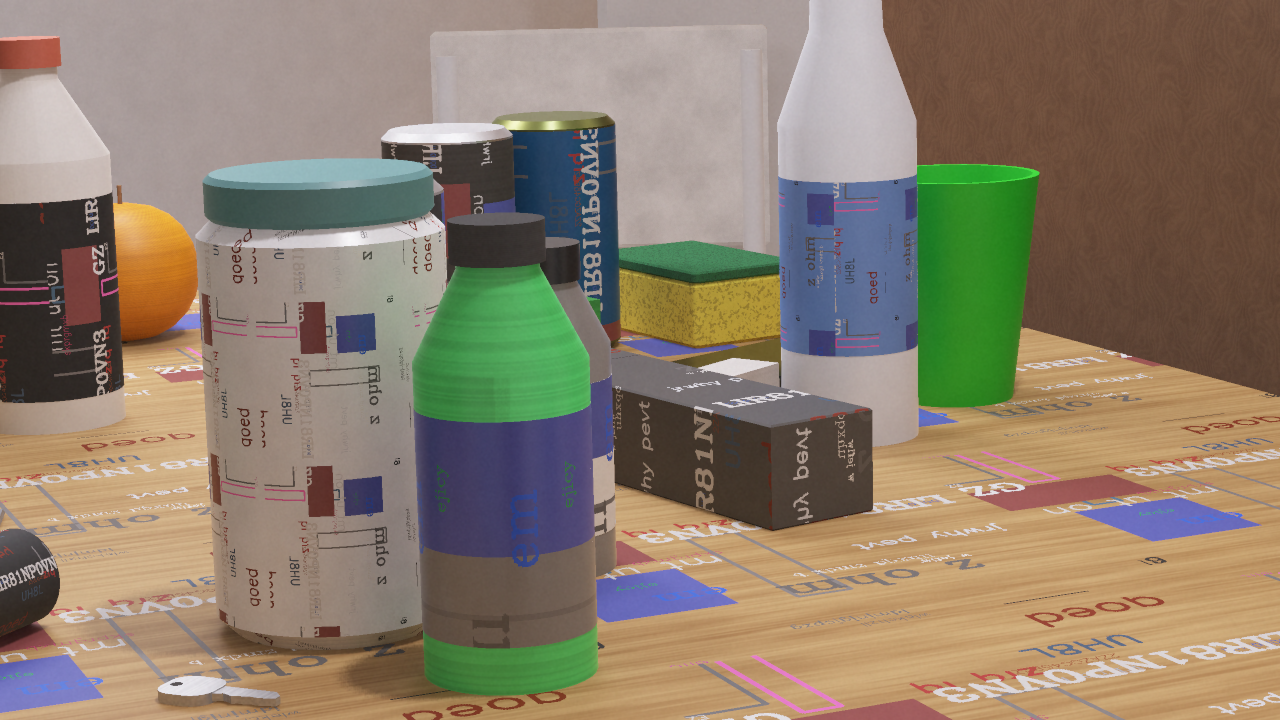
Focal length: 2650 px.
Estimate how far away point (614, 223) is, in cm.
138.2
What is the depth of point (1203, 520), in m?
1.001
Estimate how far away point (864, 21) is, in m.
1.123
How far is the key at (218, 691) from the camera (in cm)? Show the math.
True size ≈ 3.5 cm
Opposite edges: (158, 691), (271, 691)
Apparent size = 271 - 158 = 113 px
Distance from the camera = focal length * true size / apparent size = 2650 * 3.5 / 113 = 82.1 cm
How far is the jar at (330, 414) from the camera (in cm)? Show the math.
True size ≈ 16.1 cm
Opposite edges: (316, 159), (343, 648)
Apparent size = sqrt((343 - 316)^2 + (648 - 159)^2) = 490 px
Distance from the camera = focal length * true size / apparent size = 2650 * 16.1 / 490 = 87.1 cm
